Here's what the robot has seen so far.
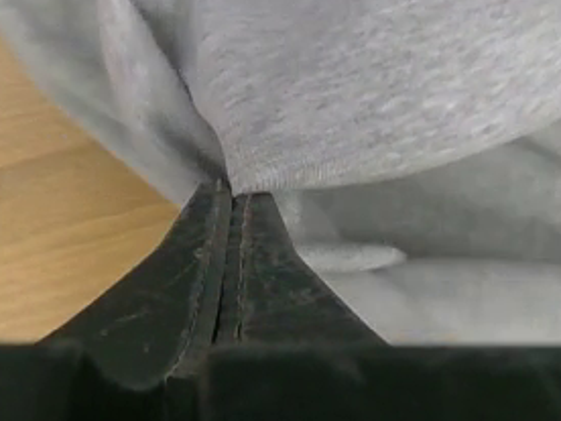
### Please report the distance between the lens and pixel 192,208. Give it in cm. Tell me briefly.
Approximately 12.7 cm.

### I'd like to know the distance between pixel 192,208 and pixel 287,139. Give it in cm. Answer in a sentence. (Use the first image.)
I get 7.1 cm.

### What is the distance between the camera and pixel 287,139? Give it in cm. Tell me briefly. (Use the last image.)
Looks like 19.5 cm.

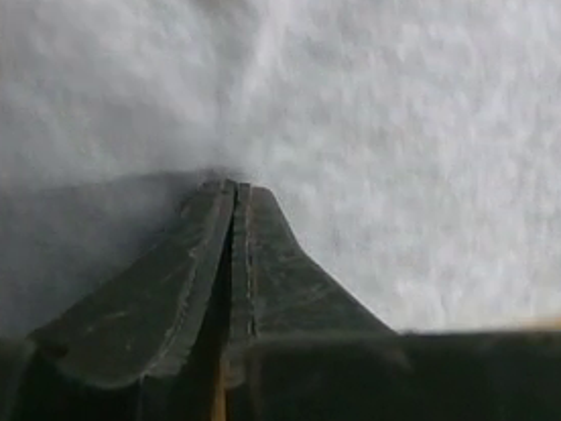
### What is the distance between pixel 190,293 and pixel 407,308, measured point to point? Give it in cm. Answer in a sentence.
They're about 9.4 cm apart.

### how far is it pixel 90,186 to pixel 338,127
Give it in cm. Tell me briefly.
Somewhere around 5.1 cm.

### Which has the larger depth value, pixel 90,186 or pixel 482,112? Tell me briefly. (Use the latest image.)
Pixel 482,112, I'd say.

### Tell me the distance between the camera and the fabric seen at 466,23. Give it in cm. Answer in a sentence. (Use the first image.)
Its depth is about 20.4 cm.

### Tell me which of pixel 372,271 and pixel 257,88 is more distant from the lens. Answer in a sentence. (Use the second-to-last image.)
Pixel 372,271 is the more distant one.

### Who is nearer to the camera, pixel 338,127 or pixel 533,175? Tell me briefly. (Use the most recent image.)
Should be pixel 338,127.

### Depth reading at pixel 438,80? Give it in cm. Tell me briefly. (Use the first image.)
20.0 cm, roughly.

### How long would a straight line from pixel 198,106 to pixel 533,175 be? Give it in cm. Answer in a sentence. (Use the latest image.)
The distance is about 10.1 cm.

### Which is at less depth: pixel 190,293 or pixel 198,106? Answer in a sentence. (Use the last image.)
Pixel 190,293 is the nearer one.

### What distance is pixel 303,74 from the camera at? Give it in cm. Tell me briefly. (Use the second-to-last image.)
19.5 cm, roughly.

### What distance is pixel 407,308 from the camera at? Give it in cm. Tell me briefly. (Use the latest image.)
Looks like 17.8 cm.

